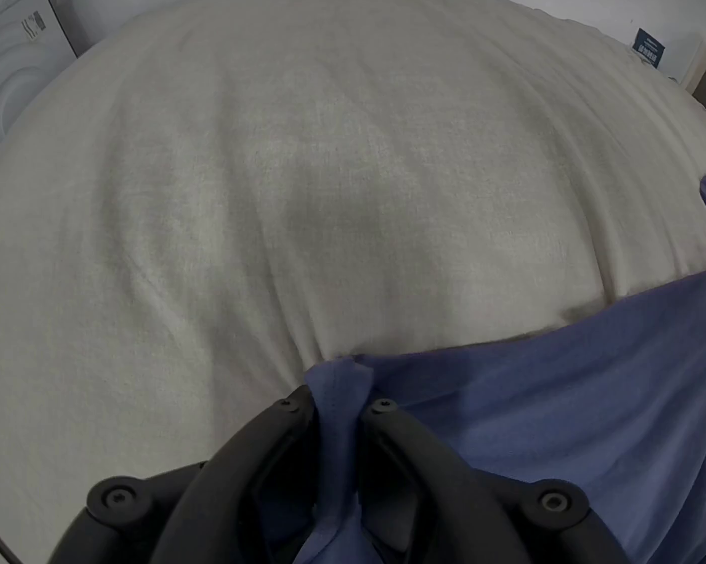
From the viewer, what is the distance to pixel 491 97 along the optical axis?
0.160 m

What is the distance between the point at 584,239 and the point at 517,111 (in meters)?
0.104

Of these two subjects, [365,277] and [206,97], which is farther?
[206,97]

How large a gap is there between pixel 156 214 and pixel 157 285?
0.135ft

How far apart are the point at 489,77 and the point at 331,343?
230 millimetres

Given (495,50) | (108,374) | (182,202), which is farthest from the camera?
(495,50)

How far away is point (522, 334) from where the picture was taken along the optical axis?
0.103m

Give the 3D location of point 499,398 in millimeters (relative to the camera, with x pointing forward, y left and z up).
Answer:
(104, -62, -50)

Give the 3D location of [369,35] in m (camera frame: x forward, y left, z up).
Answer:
(0.196, -0.018, 0.226)

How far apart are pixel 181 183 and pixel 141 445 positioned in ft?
0.427

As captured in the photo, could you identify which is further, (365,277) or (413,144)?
(413,144)

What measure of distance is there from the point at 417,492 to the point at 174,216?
0.148 metres

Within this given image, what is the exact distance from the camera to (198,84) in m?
0.167

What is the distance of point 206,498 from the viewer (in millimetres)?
44

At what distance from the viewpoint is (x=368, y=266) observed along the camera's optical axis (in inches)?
4.42

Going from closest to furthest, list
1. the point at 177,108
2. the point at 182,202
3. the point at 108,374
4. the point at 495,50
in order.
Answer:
1. the point at 108,374
2. the point at 182,202
3. the point at 177,108
4. the point at 495,50

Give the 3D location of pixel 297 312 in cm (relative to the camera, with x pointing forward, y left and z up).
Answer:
(10.6, 2.1, -1.2)

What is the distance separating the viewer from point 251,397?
0.310 ft

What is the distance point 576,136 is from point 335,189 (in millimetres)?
189

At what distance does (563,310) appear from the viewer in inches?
4.15

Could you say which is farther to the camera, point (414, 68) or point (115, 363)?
point (414, 68)

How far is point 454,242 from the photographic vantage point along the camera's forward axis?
0.116 meters

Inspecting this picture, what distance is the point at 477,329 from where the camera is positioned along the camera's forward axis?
0.339 ft
